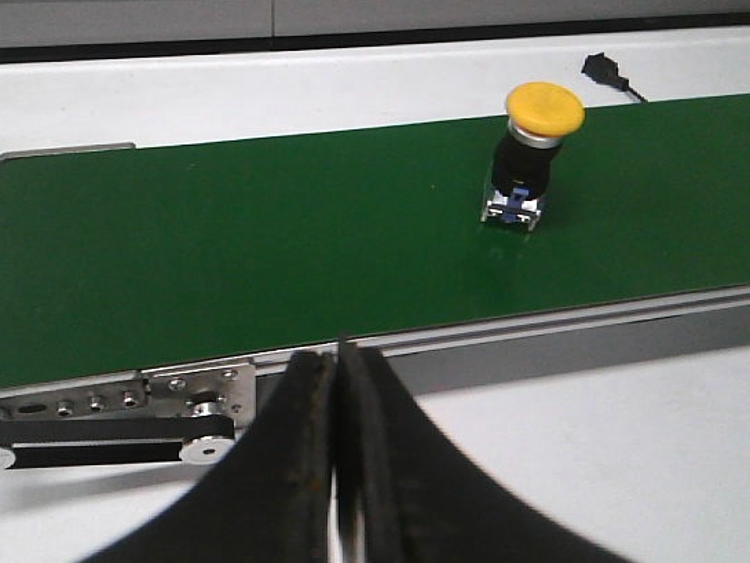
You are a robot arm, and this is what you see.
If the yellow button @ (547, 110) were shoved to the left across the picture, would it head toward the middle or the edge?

the middle

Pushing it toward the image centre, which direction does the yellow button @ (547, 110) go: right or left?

left

